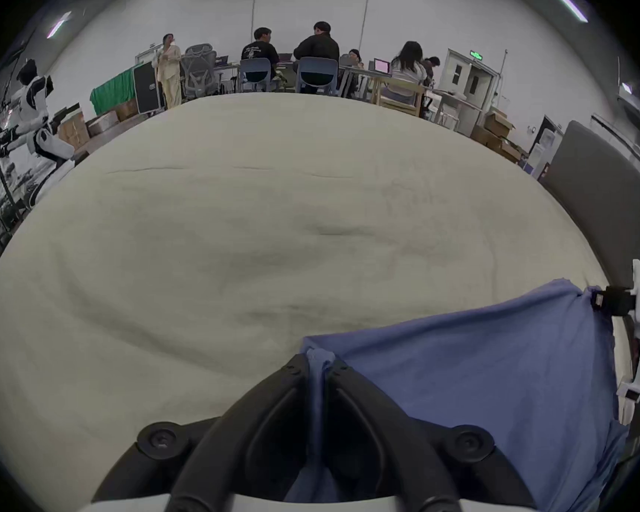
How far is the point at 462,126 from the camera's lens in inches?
172.05

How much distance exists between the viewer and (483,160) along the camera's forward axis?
0.526 meters

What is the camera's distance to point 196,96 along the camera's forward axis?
7.449 feet

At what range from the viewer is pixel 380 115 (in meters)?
0.610

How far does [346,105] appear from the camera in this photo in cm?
66.3

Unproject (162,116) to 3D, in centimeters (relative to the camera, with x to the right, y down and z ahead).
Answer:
(-60.7, -55.4, 55.5)

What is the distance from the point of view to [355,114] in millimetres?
549

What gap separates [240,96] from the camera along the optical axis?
0.750 metres

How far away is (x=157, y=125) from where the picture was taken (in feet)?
1.502

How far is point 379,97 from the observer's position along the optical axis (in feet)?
6.533
